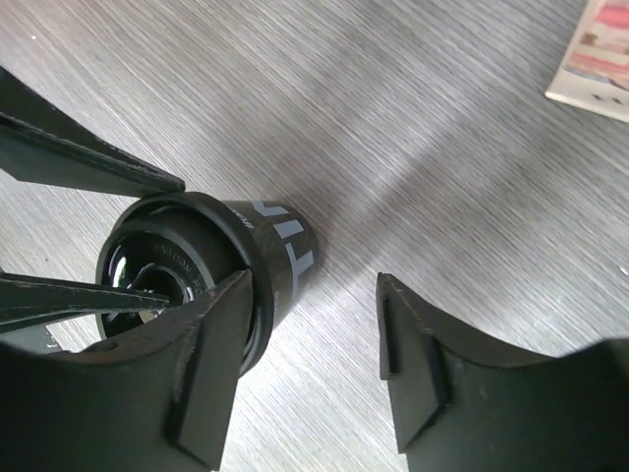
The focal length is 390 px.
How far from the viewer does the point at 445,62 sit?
19.6 cm

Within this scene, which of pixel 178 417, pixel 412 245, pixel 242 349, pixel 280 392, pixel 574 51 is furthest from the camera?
pixel 280 392

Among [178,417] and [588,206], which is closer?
[178,417]

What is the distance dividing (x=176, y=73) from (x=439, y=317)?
24.8 centimetres

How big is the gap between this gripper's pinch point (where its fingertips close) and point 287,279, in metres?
0.028

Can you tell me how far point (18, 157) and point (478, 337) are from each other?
158 millimetres

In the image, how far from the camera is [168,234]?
0.144 meters

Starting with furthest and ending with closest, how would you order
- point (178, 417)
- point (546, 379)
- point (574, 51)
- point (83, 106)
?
point (83, 106)
point (574, 51)
point (178, 417)
point (546, 379)

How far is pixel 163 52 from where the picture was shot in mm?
266

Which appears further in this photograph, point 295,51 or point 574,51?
point 295,51

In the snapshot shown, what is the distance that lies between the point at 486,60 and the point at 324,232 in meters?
0.126

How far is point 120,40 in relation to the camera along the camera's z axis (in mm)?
280

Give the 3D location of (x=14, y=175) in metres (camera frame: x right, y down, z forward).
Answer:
(-0.122, -0.024, 0.153)

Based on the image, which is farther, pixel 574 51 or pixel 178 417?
pixel 574 51

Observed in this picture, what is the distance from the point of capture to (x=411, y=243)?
217mm

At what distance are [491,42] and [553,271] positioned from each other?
11.7 centimetres

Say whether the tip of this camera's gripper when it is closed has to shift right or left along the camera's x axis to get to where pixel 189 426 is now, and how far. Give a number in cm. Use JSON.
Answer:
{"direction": "left", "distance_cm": 2.4}

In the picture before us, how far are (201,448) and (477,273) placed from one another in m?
0.164

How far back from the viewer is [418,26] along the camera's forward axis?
0.650 ft

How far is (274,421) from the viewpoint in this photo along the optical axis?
0.906 ft

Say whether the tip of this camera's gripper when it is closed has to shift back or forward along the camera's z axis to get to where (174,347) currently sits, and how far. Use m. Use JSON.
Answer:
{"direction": "back", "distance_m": 0.074}

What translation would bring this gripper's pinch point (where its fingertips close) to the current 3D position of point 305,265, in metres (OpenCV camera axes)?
(-0.003, -0.002, 0.057)

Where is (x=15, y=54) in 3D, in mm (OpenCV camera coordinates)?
(-259, -156, 328)

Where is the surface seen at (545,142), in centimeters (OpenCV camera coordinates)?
(11.1, -4.5, 18.4)

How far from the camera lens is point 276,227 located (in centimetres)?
18.5

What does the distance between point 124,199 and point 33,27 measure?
0.539 feet

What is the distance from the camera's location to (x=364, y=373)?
0.241 metres
